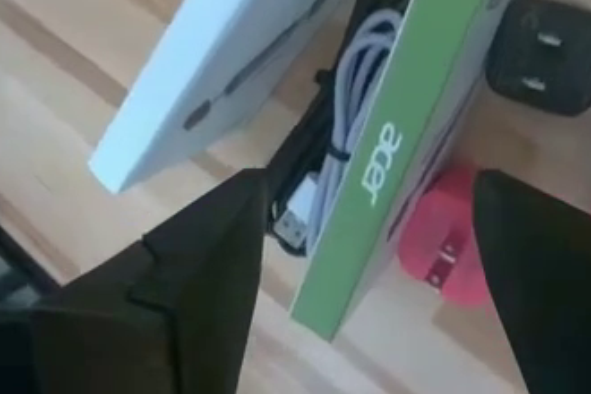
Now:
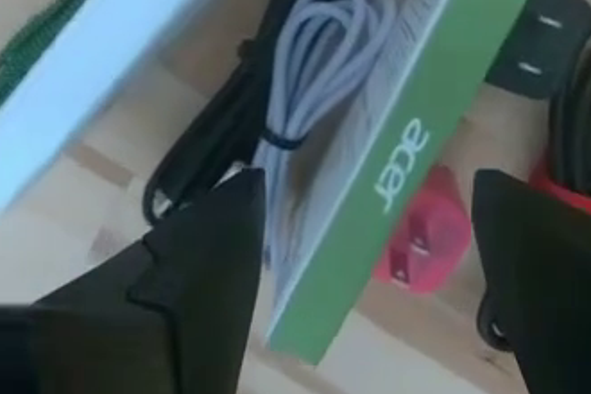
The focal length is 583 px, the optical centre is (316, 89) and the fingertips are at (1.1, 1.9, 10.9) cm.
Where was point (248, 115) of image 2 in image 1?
[325, 133]
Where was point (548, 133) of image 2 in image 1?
out of view
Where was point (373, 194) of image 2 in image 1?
[361, 189]
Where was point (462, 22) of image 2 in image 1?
[418, 39]
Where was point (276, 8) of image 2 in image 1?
[346, 41]
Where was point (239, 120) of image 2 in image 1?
[317, 137]
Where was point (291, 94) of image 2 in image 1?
[352, 113]
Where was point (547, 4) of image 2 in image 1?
[555, 24]
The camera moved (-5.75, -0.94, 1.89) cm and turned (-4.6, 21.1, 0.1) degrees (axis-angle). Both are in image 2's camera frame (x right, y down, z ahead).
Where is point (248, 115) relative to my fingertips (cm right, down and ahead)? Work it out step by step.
In image 1: (325, 133)
Lens distortion: small
Without the rotation = (325, 133) rotated by (4.6, -21.1, -0.1) degrees = (102, 87)
Disparity in x = 102 - 248 = -146 px
Pixels from centre = 102 - 316 = -214 px
Depth = (focal length · move right - pixels from centre · move ahead) / disparity = (583 · (-5.75) - (-214) · 1.89) / (-146) = (-3352.25 - (-404.46)) / (-146) = -2947.79 / (-146) = 20.2 cm
Right of the camera = (x - centre x) · depth / focal length = (248 - 316) · 20.2 / 583 = -2.4 cm
Down from the camera = (y - centre y) · depth / focal length = (115 - 89) · 20.2 / 583 = 0.9 cm
Offset = (right, down, depth) - fingertips = (-2.4, 0.9, 20.2) - (1.1, 1.9, 10.9) = (-3.5, -1.0, 9.3) cm
Between the fingers? no
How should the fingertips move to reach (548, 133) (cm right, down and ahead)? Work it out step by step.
In image 1: out of view, so can't triangulate
Depth ≈ 19.2 cm
Right of the camera = (x - centre x) · depth / focal length = (548 - 316) · 19.2 / 583 = 7.6 cm
Down from the camera = (y - centre y) · depth / focal length = (133 - 89) · 19.2 / 583 = 1.4 cm
Offset = (right, down, depth) - fingertips = (7.6, 1.4, 19.2) - (1.1, 1.9, 10.9) = (6.5, -0.5, 8.3) cm
Between the fingers? no
